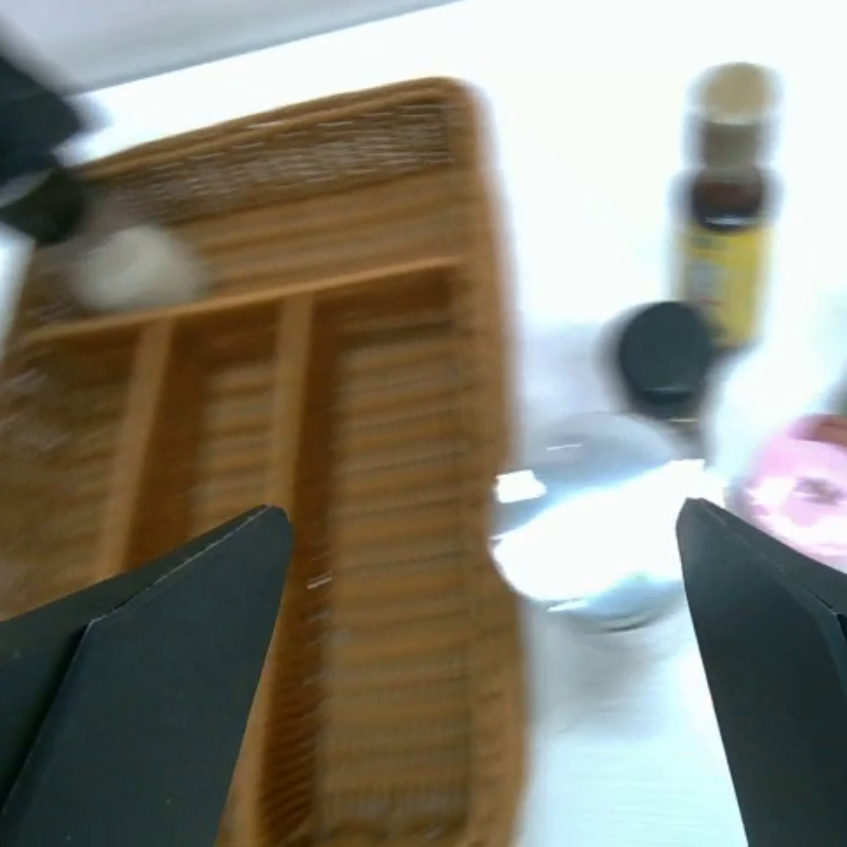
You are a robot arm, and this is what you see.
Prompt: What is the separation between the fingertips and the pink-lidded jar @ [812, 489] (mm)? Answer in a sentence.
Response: Right now, the pink-lidded jar @ [812, 489] is 120 mm from the gripper tips.

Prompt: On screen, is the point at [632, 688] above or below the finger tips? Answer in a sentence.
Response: The point at [632, 688] appears below the finger tips in the picture.

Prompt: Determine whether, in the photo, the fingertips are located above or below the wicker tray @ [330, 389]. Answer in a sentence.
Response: The fingertips appear below the wicker tray @ [330, 389] in the photo.

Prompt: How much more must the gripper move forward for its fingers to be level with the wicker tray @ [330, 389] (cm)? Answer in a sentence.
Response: Only counting the approach direction, the wicker tray @ [330, 389] is forward of the fingertip plane by 17.4 cm.

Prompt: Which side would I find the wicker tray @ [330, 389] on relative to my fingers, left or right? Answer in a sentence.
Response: The wicker tray @ [330, 389] lies to the gripper's left.

